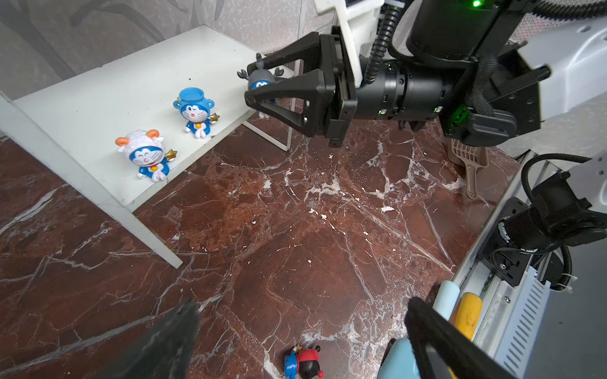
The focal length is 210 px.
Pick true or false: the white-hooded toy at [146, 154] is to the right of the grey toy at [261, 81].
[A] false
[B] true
[A] false
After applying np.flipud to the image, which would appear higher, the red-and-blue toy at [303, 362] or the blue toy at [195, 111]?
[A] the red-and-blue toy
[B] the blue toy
[A] the red-and-blue toy
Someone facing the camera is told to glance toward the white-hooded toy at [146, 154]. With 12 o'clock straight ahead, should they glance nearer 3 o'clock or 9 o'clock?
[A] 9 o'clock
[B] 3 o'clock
[B] 3 o'clock
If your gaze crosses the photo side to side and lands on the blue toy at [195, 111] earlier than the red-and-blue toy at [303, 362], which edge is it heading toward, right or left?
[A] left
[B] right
[B] right
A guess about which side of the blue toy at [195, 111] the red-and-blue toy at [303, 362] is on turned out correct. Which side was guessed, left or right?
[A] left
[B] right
[B] right
